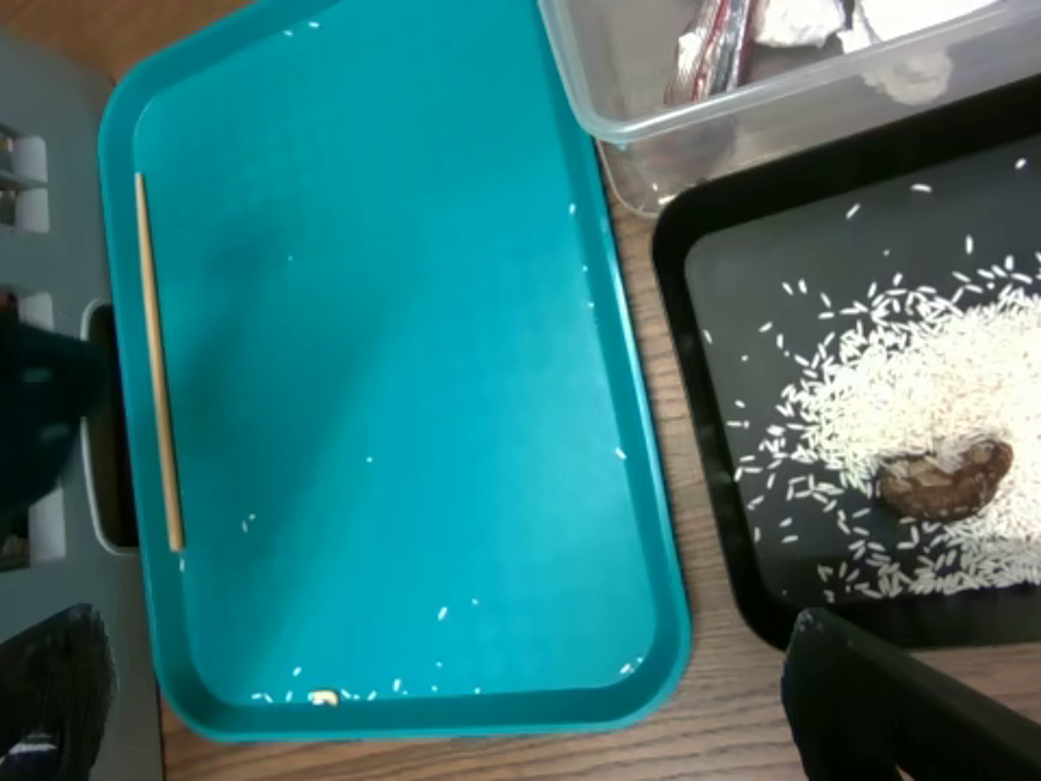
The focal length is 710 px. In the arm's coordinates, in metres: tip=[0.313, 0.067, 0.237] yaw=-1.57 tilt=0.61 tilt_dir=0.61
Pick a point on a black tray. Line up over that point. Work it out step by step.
Black tray: at (757, 228)
Going straight down, the gripper lands at: (644, 496)
Gap right in the image ≈ 0.049 m
Gap up in the image ≈ 0.117 m
Image right, in the arm's axes = (cos(yaw), sin(yaw)) = (cos(-1.57), sin(-1.57)) = (0.001, -1.000)
Image up, in the arm's axes = (-sin(yaw), cos(yaw)) = (1.000, 0.001)
Move = gap right · image right + gap up · image up = 0.049 · (0.001, -1.000) + 0.117 · (1.000, 0.001) = (0.117, -0.049) m
Target = tip + move = (0.313, 0.067) + (0.117, -0.049) = (0.430, 0.018) m
Distance to move = √(0.117² + (-0.049)²) = 0.127 m
Lined up before moving (within 0.02 m)? 0.127 ≥ 0.02, so no
